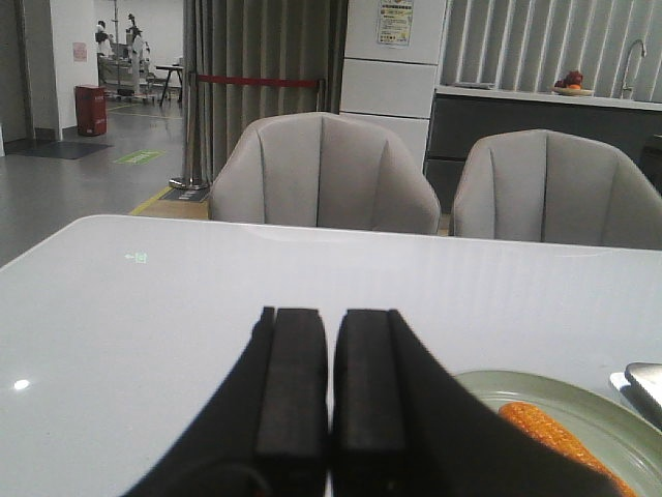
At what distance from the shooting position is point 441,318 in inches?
23.39

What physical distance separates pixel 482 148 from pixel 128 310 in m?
0.885

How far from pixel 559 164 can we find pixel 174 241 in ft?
2.923

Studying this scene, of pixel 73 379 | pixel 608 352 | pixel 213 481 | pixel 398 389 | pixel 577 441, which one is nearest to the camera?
pixel 213 481

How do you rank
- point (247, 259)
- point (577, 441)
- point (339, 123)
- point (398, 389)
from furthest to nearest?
1. point (339, 123)
2. point (247, 259)
3. point (577, 441)
4. point (398, 389)

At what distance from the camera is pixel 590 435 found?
1.318 ft

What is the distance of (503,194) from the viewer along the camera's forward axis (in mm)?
1165

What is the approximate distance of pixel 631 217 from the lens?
110.9 centimetres

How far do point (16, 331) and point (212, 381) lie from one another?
21.5 cm

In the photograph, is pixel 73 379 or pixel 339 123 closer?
pixel 73 379

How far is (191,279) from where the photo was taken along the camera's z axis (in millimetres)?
647

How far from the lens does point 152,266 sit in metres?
0.676

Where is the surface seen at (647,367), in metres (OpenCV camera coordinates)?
(0.278, 0.125, 0.451)

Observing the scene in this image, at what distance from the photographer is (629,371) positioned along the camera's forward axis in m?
0.441

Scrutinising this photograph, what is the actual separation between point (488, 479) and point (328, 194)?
110.4cm

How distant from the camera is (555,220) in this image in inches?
46.71

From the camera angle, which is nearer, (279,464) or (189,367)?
(279,464)

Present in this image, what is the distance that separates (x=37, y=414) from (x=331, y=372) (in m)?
0.235

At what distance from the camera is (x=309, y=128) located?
3.802 ft

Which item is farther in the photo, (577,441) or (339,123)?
(339,123)

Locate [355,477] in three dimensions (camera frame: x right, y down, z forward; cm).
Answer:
(0.4, 3.9, 7.9)

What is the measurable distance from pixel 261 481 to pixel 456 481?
0.026m

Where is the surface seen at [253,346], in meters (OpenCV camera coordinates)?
(-0.015, 0.023, 0.098)
